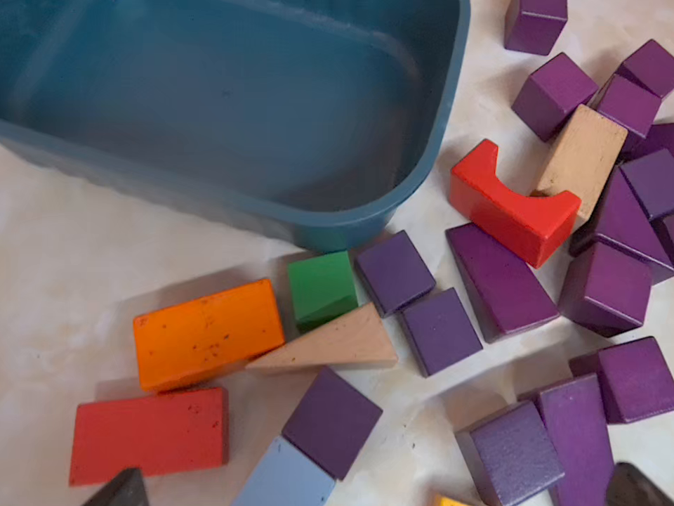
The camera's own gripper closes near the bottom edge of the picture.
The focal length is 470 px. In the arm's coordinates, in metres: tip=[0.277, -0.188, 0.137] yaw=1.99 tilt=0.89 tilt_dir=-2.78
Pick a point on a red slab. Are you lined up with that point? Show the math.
Red slab: at (161, 434)
Where the gripper would land if lowered vertically: (355, 466)
Offset right in the image ≈ -0.079 m
Offset up in the image ≈ 0.011 m
Image right, in the arm's axes = (cos(yaw), sin(yaw)) = (cos(1.99), sin(1.99)) = (-0.407, 0.913)
Image up, in the arm's axes = (-sin(yaw), cos(yaw)) = (-0.913, -0.407)
Move = offset right · image right + offset up · image up = -0.079 · (-0.407, 0.913) + 0.011 · (-0.913, -0.407) = (0.022, -0.077) m
Goal = tip + move = (0.277, -0.188) + (0.022, -0.077) = (0.299, -0.265) m
Distance to move = √(0.022² + (-0.077)²) = 0.080 m
Lined up (within 0.02 m)? 0.080 ≥ 0.02, so no
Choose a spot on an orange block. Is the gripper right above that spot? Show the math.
Orange block: at (194, 338)
Where the gripper would land if lowered vertically: (355, 466)
Offset right in the image ≈ -0.068 m
Offset up in the image ≈ 0.046 m
Image right, in the arm's axes = (cos(yaw), sin(yaw)) = (cos(1.99), sin(1.99)) = (-0.407, 0.913)
Image up, in the arm's axes = (-sin(yaw), cos(yaw)) = (-0.913, -0.407)
Move = offset right · image right + offset up · image up = -0.068 · (-0.407, 0.913) + 0.046 · (-0.913, -0.407) = (-0.014, -0.081) m
Goal = tip + move = (0.277, -0.188) + (-0.014, -0.081) = (0.263, -0.269) m
Distance to move = √((-0.014)² + (-0.081)²) = 0.082 m
Lined up (within 0.02 m)? 0.082 ≥ 0.02, so no
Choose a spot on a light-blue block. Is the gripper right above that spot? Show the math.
Light-blue block: at (283, 496)
Where the gripper would land if lowered vertically: (355, 466)
Offset right in the image ≈ -0.027 m
Offset up in the image ≈ -0.009 m
Image right, in the arm's axes = (cos(yaw), sin(yaw)) = (cos(1.99), sin(1.99)) = (-0.407, 0.913)
Image up, in the arm's axes = (-sin(yaw), cos(yaw)) = (-0.913, -0.407)
Move = offset right · image right + offset up · image up = -0.027 · (-0.407, 0.913) + (-0.009) · (-0.913, -0.407) = (0.019, -0.021) m
Goal = tip + move = (0.277, -0.188) + (0.019, -0.021) = (0.296, -0.209) m
Distance to move = √(0.019² + (-0.021)²) = 0.028 m
Lined up (within 0.02 m)? 0.028 ≥ 0.02, so no
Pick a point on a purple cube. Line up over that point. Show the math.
Purple cube: at (536, 15)
Where the gripper would land if lowered vertically: (355, 466)
Offset right in the image ≈ 0.103 m
Offset up in the image ≈ 0.222 m
Image right, in the arm's axes = (cos(yaw), sin(yaw)) = (cos(1.99), sin(1.99)) = (-0.407, 0.913)
Image up, in the arm's axes = (-sin(yaw), cos(yaw)) = (-0.913, -0.407)
Move = offset right · image right + offset up · image up = 0.103 · (-0.407, 0.913) + 0.222 · (-0.913, -0.407) = (-0.245, 0.004) m
Goal = tip + move = (0.277, -0.188) + (-0.245, 0.004) = (0.032, -0.184) m
Distance to move = √((-0.245)² + 0.004²) = 0.245 m
Lined up already (within 0.02 m)? 0.245 ≥ 0.02, so no
